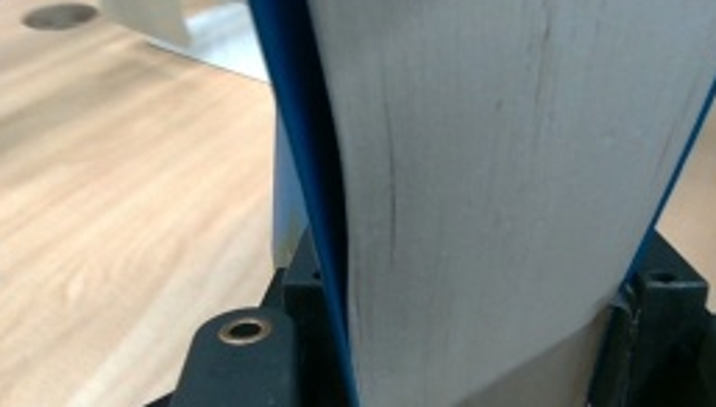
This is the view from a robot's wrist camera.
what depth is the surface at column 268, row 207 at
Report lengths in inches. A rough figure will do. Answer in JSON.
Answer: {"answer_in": 12}
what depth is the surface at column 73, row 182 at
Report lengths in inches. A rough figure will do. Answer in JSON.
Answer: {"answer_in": 12}
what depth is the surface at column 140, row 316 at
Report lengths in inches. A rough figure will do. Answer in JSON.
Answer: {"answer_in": 10}
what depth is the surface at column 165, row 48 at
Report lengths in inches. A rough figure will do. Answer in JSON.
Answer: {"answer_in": 17}
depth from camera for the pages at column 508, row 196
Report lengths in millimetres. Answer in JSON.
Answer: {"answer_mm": 63}
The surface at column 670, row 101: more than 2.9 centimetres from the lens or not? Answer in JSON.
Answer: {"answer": true}
